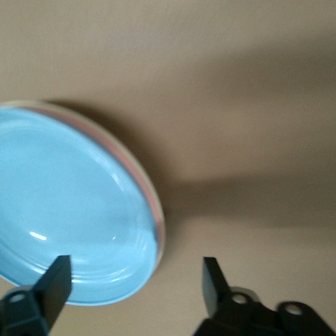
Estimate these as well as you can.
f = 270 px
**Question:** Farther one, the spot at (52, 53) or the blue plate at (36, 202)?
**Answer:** The blue plate at (36, 202) sits farther back.

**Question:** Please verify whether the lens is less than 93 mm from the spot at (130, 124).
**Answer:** No

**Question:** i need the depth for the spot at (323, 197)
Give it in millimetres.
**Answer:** 197 mm or so.

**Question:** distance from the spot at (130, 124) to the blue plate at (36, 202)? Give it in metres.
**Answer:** They're about 0.12 m apart.

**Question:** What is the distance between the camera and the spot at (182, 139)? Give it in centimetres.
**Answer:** 20 cm.

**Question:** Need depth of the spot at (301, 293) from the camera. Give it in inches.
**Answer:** The camera is 9 in from the spot at (301, 293).

